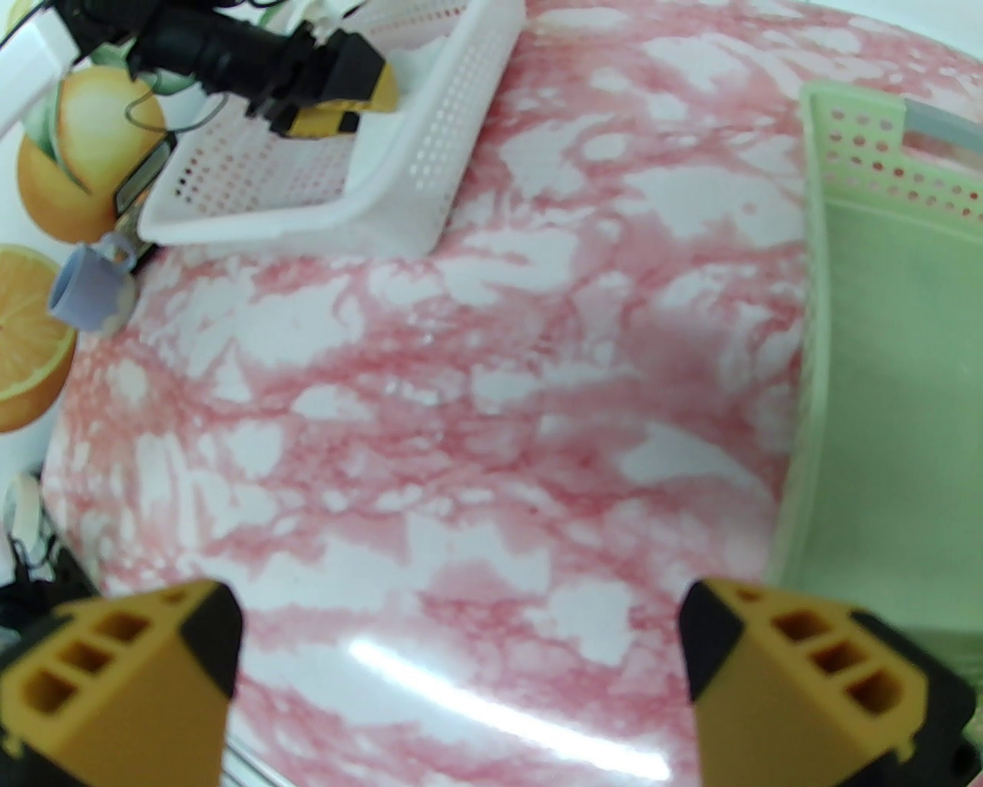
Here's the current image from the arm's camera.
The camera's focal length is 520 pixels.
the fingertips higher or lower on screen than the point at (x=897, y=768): higher
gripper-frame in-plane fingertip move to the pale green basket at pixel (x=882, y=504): right 0.194m; down 0.047m
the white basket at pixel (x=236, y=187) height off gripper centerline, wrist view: up 0.047m
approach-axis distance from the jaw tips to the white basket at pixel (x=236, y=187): 0.356m
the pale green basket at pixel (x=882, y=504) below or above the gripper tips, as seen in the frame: above
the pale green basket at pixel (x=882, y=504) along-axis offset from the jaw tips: 0.062m
